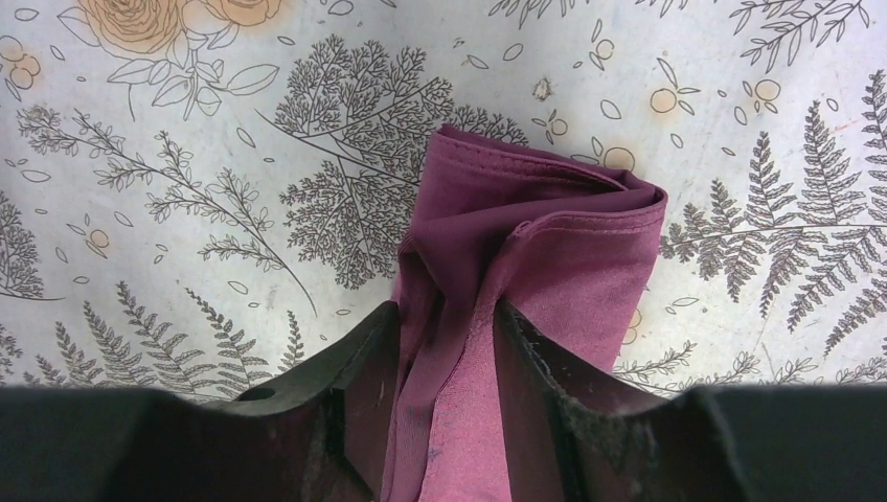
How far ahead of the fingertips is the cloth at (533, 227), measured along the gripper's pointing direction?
0.016 m.
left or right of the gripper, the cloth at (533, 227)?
Hmm, right.
